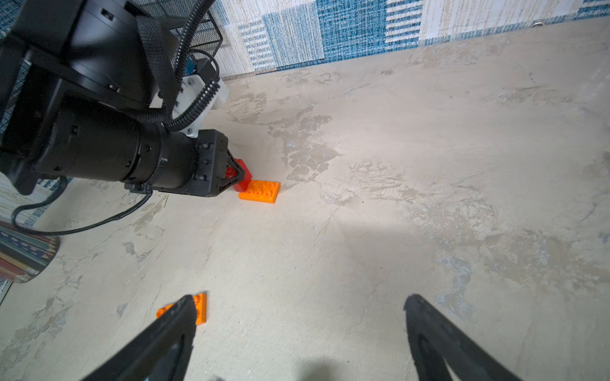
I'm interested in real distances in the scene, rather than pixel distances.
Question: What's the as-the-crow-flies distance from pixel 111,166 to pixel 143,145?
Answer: The distance is about 2.8 centimeters.

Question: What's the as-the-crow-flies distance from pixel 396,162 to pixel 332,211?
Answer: The distance is about 11.7 centimeters.

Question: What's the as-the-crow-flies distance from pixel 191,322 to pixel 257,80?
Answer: The distance is about 55.9 centimeters.

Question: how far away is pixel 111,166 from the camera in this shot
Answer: 16.6 centimeters or so.

